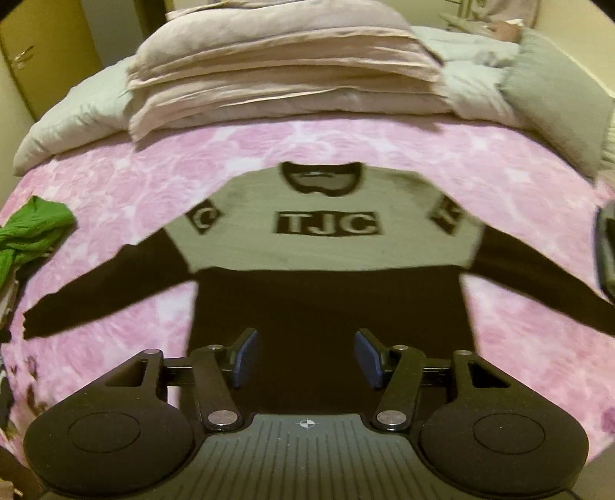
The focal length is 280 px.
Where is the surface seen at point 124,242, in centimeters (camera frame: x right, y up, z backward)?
(-32.6, 3.2, -45.6)

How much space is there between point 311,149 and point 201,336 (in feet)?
1.350

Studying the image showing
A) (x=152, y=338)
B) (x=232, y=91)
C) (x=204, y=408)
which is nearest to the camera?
(x=204, y=408)

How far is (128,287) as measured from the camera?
1.312ft

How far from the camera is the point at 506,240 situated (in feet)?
1.284

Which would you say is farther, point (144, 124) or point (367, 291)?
point (144, 124)

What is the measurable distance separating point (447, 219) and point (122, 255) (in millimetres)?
563

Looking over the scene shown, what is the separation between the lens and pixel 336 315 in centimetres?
35.6

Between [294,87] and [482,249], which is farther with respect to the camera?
[294,87]

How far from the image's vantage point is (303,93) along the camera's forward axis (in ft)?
1.851

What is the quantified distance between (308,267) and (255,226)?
0.114 metres

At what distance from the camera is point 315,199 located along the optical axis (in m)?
0.472

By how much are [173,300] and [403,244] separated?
13.95 inches

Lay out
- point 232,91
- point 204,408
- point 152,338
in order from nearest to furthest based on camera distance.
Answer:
point 204,408 < point 152,338 < point 232,91

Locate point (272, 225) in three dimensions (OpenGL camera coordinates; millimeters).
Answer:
(-42, 55, -446)

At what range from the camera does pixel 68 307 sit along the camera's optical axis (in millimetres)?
382

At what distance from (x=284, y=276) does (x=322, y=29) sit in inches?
20.15

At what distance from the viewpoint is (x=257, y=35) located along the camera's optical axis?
460 mm

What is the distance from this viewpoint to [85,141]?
2.077 feet

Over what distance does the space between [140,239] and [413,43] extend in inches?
26.70

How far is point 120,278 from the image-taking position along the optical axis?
40.9 cm

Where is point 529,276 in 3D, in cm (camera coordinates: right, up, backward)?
(35.7, -2.6, -33.6)

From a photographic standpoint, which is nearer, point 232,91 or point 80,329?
point 80,329
